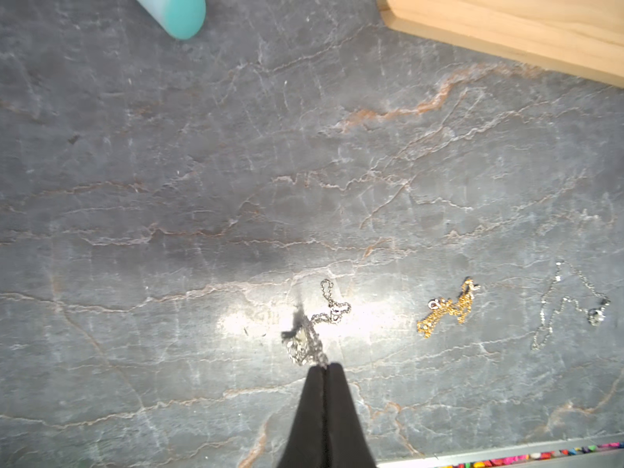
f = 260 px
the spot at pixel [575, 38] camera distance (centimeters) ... 18.6
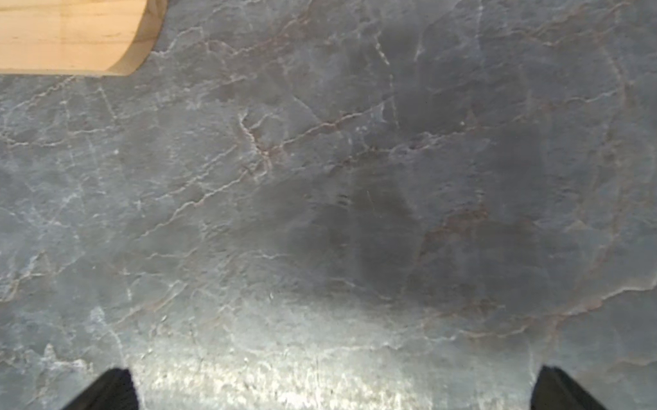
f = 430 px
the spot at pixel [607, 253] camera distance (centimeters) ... 13.6
